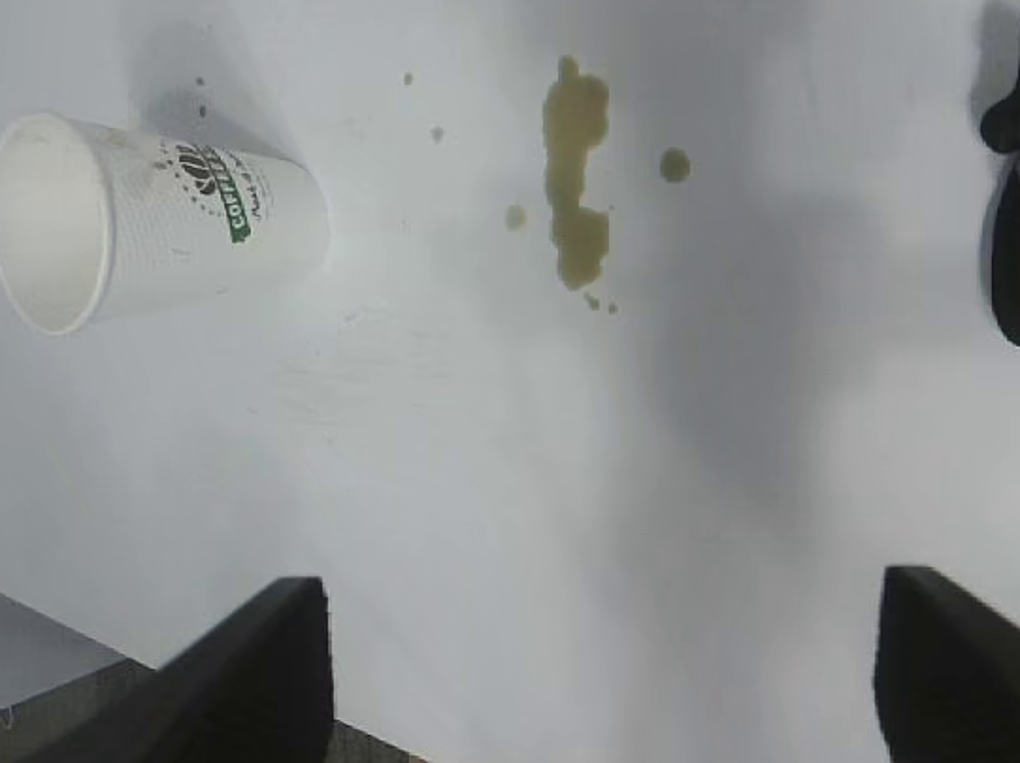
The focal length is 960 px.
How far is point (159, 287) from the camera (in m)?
0.368
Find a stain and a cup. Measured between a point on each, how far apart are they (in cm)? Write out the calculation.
Stain: pixel (575, 100), depth ≈ 36.3 cm
Cup: pixel (112, 223), depth ≈ 33.5 cm
Offset across the image ≈ 16.7 cm
Depth offset = 36.3 - 33.5 = 2.8 cm
Distance = √(offset across the image² + depth offset²) = √(16.7² + 2.8²) = 16.9 cm
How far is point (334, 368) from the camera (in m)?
0.457
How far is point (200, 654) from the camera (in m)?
0.099
